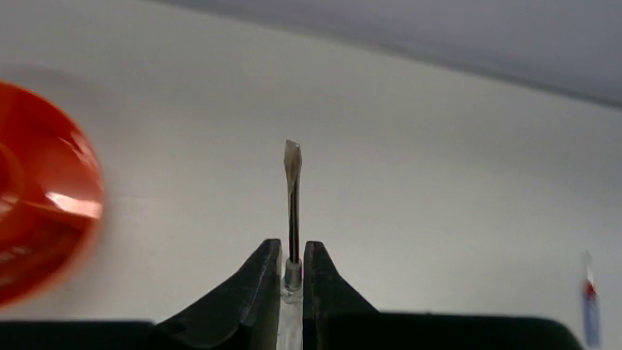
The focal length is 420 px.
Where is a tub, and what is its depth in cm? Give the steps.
Pixel: (21, 207)
Opposite edges: (36, 94), (36, 290)
Size in the image = 290 - 94 = 196 px
Real size: about 14.1 cm
Distance = focal length * real size / size in the image = 420 * 14.1 / 196 = 30.2 cm
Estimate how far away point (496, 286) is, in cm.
51.1
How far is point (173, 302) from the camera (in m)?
0.369
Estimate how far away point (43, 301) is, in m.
0.332
